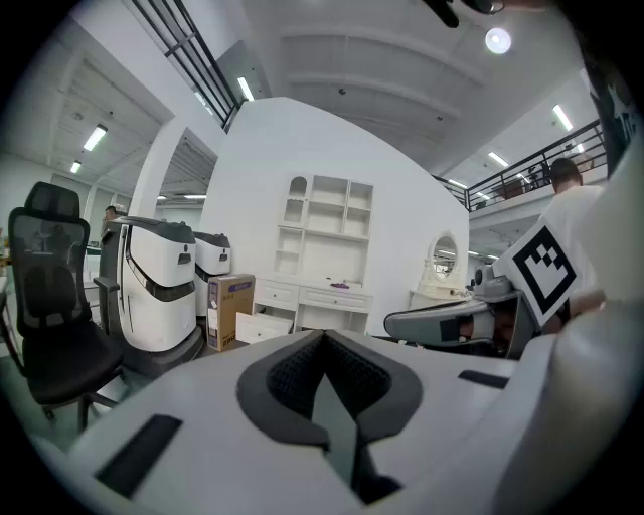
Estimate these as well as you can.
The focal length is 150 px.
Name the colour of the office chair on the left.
Black
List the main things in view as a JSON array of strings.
["office chair", "white and black machines", "cardboard box", "white shelving unit with drawers", "white vanity with mirror", "person in a white top", "black-and-white square marker", "gripper", "railings", "ceiling lights"]
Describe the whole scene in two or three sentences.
A fisheye view shows a bright indoor space with white walls, a high ceiling and an upper level with railings. A white shelving unit with drawers stands against the wall, with large white machines, a cardboard box and an office chair to its left. On the right, a person in a white top is near a black-and-white square marker, and a dark gripper is at the bottom centre.
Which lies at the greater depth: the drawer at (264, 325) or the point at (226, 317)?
point at (226, 317)
